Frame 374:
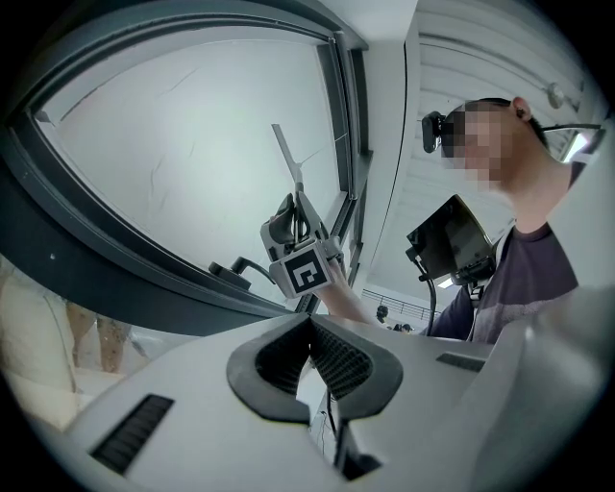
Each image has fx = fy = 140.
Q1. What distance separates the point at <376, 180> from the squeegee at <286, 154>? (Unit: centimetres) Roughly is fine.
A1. approximately 145 centimeters

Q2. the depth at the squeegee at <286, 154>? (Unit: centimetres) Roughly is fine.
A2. approximately 36 centimeters

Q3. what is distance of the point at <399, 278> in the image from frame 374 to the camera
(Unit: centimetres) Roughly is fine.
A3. approximately 346 centimeters

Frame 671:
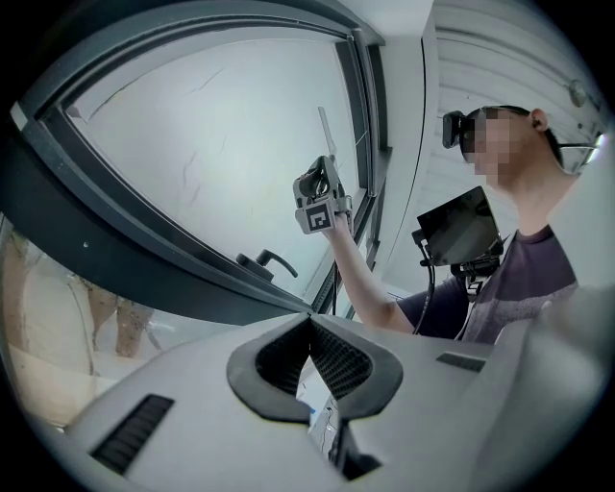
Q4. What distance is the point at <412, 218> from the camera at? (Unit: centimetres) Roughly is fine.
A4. approximately 189 centimeters

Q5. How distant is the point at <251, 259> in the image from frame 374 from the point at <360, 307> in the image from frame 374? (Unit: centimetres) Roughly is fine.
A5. approximately 28 centimeters

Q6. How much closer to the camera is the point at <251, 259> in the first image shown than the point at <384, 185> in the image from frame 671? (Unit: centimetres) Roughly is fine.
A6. 116 centimeters

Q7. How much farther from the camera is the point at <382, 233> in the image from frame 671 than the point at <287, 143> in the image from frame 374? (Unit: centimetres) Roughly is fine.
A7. 188 centimeters

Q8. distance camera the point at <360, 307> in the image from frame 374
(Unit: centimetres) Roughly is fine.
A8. approximately 22 centimeters

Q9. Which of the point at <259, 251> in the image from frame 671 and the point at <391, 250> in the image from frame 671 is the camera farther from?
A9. the point at <391, 250> in the image from frame 671

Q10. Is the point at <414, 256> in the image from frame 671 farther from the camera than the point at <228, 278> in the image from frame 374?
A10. yep

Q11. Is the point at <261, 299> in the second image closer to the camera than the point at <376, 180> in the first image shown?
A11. yep

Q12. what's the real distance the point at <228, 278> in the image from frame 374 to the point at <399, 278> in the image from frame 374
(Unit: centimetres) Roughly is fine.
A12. approximately 421 centimeters

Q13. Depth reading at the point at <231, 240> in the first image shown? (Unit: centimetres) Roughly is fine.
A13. approximately 28 centimeters

